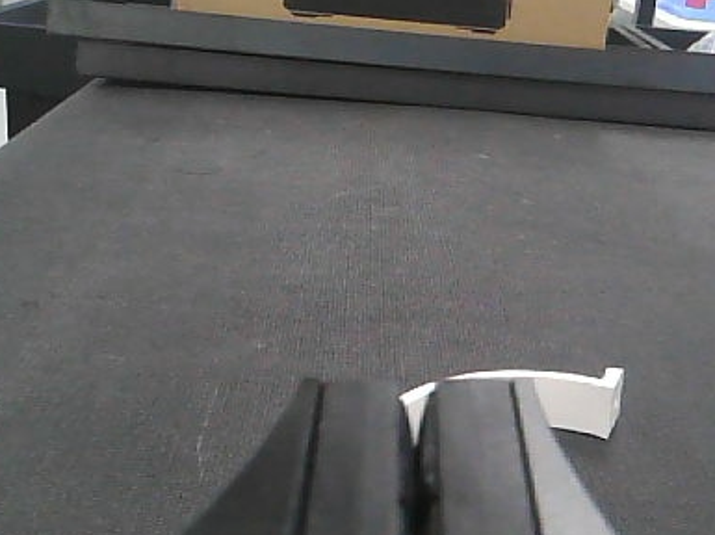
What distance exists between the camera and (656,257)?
24.59 inches

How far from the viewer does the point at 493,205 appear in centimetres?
69.9

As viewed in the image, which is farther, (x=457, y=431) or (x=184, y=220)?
(x=184, y=220)

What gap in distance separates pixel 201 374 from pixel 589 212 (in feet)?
1.199

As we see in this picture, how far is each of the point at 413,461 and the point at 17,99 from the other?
4.467ft

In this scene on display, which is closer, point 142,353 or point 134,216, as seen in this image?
point 142,353

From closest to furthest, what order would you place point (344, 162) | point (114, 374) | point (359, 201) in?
point (114, 374) → point (359, 201) → point (344, 162)

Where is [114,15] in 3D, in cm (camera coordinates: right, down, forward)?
(-24.7, -25.6, 92.8)

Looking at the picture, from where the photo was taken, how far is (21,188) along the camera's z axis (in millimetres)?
667

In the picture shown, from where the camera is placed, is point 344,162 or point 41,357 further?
point 344,162

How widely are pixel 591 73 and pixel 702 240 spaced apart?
339mm

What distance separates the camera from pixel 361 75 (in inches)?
37.79

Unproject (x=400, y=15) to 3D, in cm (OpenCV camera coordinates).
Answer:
(4.5, -26.7, 95.4)

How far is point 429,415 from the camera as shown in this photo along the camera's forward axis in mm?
101

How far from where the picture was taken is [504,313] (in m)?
0.530

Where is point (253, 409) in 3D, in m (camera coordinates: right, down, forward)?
(-0.046, 0.063, 0.424)

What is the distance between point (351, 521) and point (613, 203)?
26.56 inches

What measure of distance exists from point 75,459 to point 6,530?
0.144 feet

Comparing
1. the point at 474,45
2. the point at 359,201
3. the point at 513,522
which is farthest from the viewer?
the point at 474,45

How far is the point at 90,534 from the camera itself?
34.3 centimetres

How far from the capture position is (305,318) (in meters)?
0.510

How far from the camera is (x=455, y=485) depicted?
90 millimetres

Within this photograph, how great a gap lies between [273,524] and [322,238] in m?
0.530
